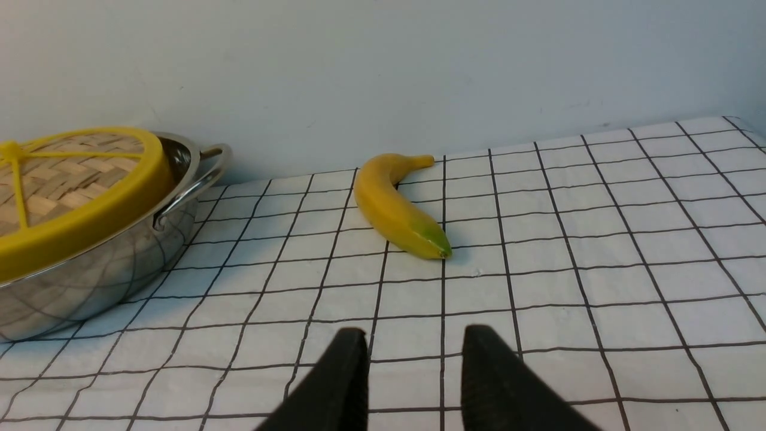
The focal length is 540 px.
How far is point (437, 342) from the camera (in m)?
0.347
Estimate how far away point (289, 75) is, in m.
0.521
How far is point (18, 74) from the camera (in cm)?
52.5
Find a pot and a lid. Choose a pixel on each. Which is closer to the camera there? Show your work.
Pot: pixel (60, 295), depth ≈ 38.7 cm
Lid: pixel (86, 178), depth ≈ 43.2 cm
Depths: 38.7 < 43.2
Answer: pot
